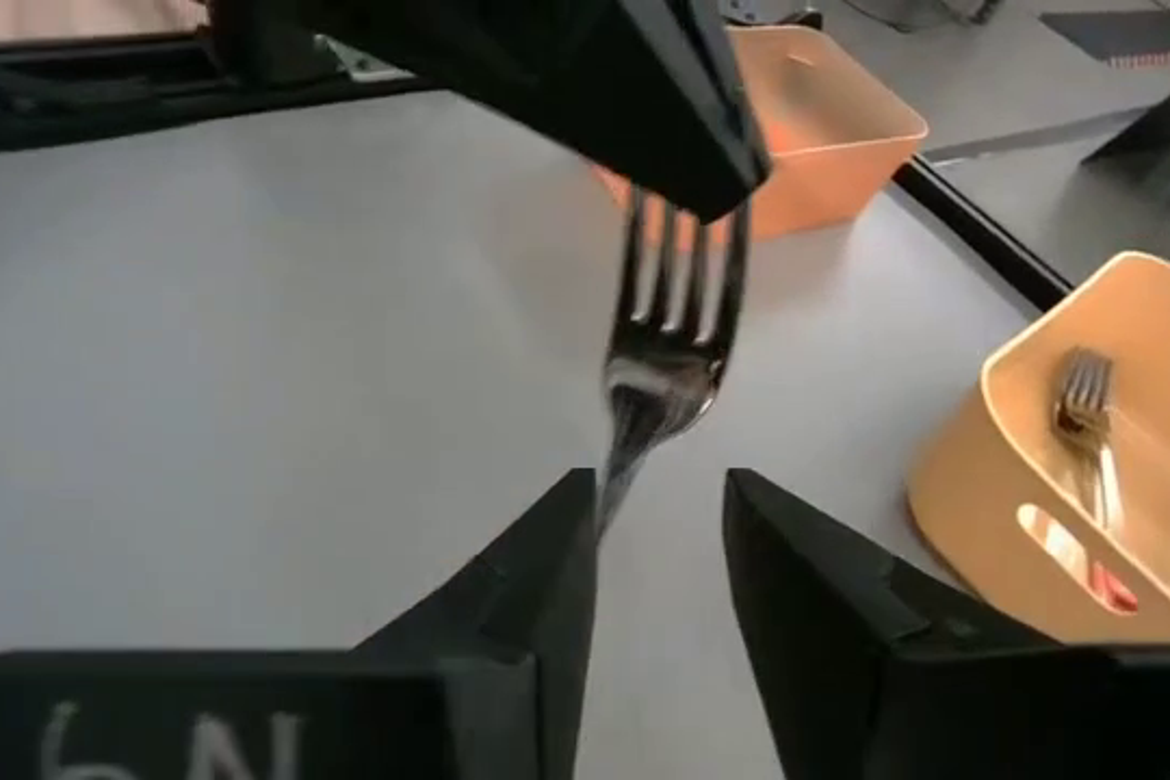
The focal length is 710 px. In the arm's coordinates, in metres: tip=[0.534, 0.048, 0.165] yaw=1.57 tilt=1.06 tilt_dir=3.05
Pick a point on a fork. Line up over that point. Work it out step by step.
Fork: at (668, 354)
Spot straight below the gripper: (561, 751)
Error right in the picture ~ 0.000 m
Error up in the picture ~ 0.029 m
Picture right, in the arm's axes = (cos(yaw), sin(yaw)) = (cos(1.57), sin(1.57)) = (0.001, 1.000)
Picture up, in the arm's axes = (-sin(yaw), cos(yaw)) = (-1.000, 0.001)
Move = error right * picture right + error up * picture up = 0.000 * (0.001, 1.000) + 0.029 * (-1.000, 0.001) = (-0.029, 0.000) m
New position = tip + move = (0.534, 0.048) + (-0.029, 0.000) = (0.505, 0.048) m
Distance to move = sqrt((-0.029)**2 + 0.000**2) = 0.029 m
Lined up before the move (within 0.02 m)? 0.029 >= 0.02, so no
